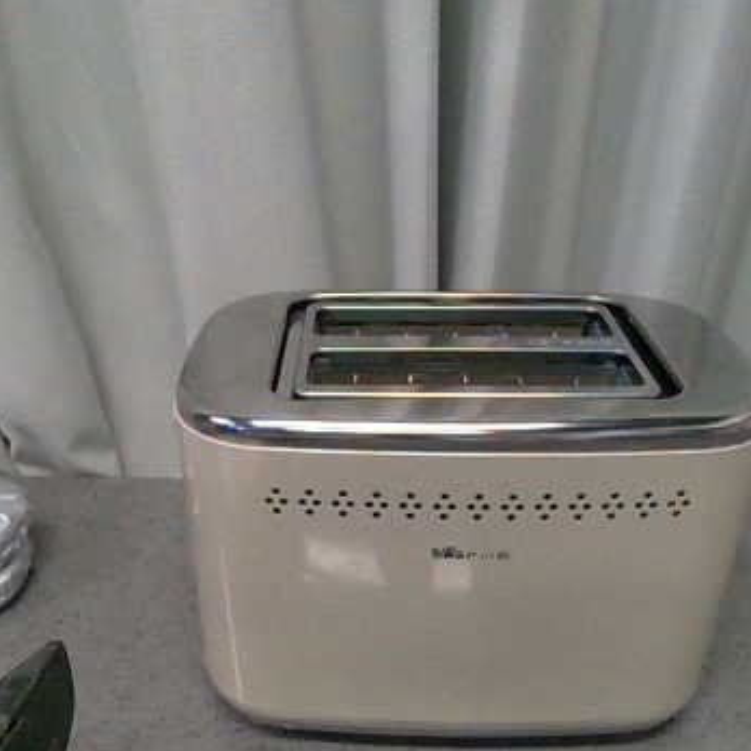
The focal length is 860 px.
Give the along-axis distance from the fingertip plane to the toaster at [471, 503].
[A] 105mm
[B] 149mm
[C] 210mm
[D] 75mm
C
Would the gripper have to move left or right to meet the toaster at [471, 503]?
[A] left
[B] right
B
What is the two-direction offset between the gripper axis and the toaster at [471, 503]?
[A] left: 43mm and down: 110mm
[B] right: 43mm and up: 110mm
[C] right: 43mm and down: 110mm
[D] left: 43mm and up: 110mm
C
